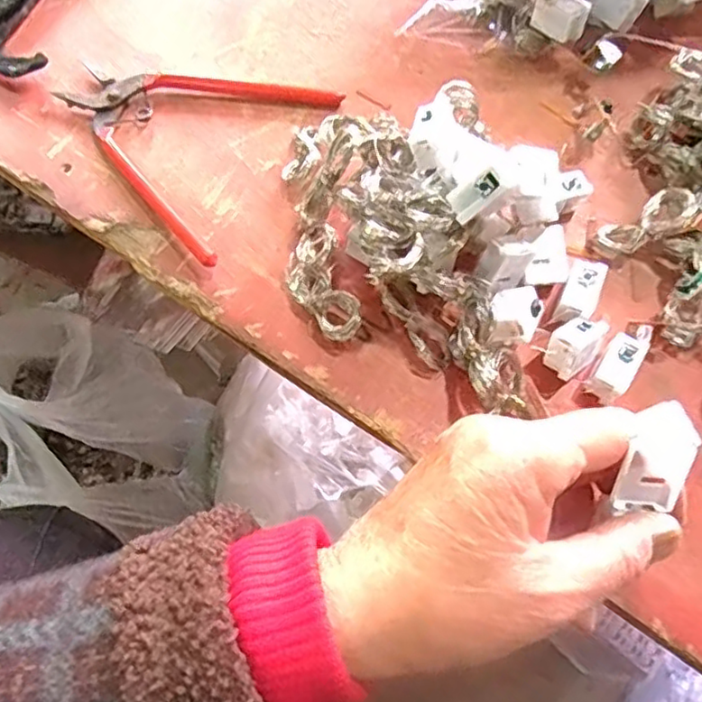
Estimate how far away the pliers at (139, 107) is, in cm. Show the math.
Edge pixels: (52, 92), (344, 97)
Actual size parallel to the image plane ~ 15.8 cm
Size in pixels = sqrt((344 - 52)**2 + (97 - 92)**2) = 292 px
Focal length ~ 650 px
Depth = focal length * actual size / size in pixels = 650 * 15.8 / 292 = 35.2 cm
